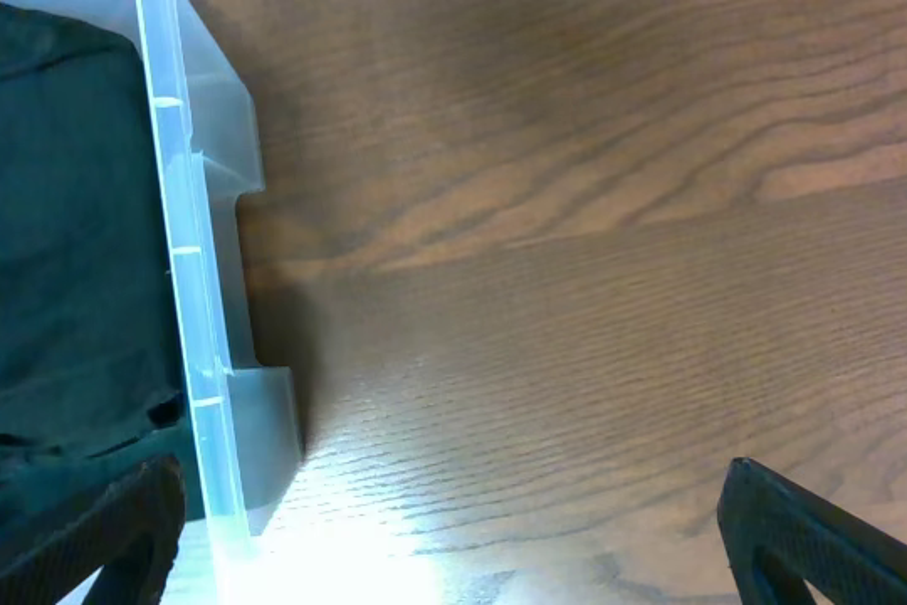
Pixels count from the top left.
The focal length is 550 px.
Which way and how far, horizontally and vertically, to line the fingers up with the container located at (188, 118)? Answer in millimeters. 92 mm to the left and 50 mm up.
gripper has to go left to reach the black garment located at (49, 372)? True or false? True.
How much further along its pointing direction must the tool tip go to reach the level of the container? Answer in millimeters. 125 mm.
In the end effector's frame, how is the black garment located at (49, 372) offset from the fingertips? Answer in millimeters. 175 mm to the left, 55 mm down and 127 mm forward.
